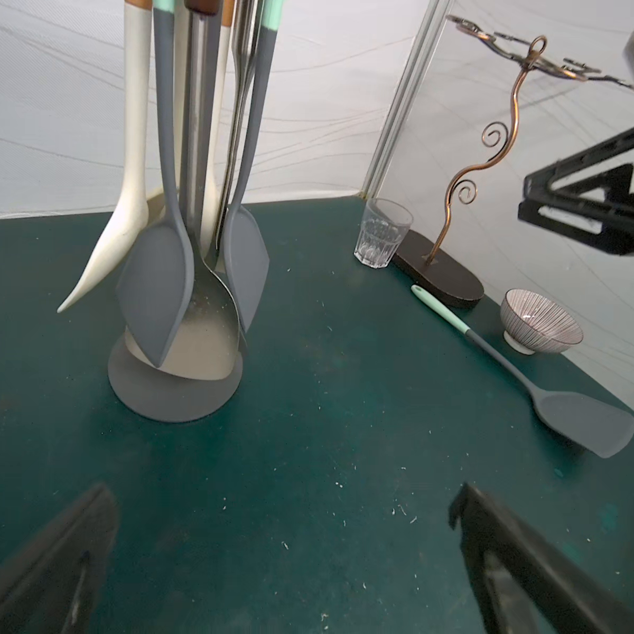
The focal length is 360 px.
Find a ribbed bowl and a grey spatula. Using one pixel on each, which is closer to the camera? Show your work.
Ribbed bowl: pixel (540, 315), depth ≈ 55.5 cm
Grey spatula: pixel (589, 421), depth ≈ 42.6 cm
Depths: 42.6 < 55.5
Answer: grey spatula
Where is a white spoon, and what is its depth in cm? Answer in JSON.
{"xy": [128, 218], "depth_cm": 26.2}
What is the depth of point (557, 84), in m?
0.550
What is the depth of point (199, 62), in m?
0.192
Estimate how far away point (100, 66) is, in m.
0.459
